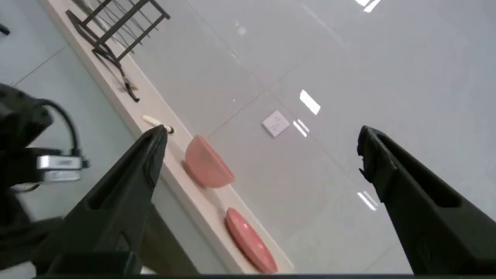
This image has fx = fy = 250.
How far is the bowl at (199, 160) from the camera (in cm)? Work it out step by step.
Physical span ≈ 12.0 cm
Edge pixels: (188, 147), (222, 186)
Span in pixels = √((222 - 188)² + (186 - 147)²) = 52 px
Depth = focal length × physical span / span in pixels = 250 × 12.0 / 52 = 57.7 cm
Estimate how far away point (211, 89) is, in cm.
113.2
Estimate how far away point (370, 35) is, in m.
1.065
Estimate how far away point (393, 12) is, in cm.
106.9
